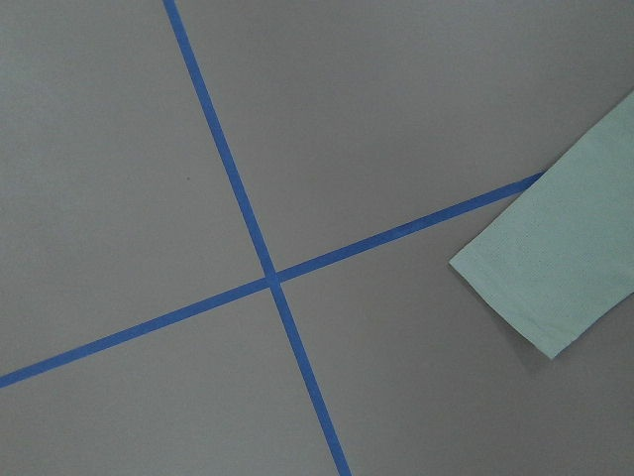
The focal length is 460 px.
- distance camera to pixel (438, 286) (centimetres): 41
- pixel (198, 40) camera range (centimetres): 42
- straight-line distance pixel (438, 286) to pixel (198, 40) (centimetres): 31
- pixel (580, 432) depth estimate (centimetres): 40
- camera-to-pixel (368, 147) distance (centimetres): 41
- pixel (548, 339) camera distance (centimetres): 39
- distance from pixel (347, 427) to pixel (580, 432) (centimetres): 20
- pixel (539, 330) depth (centimetres): 40
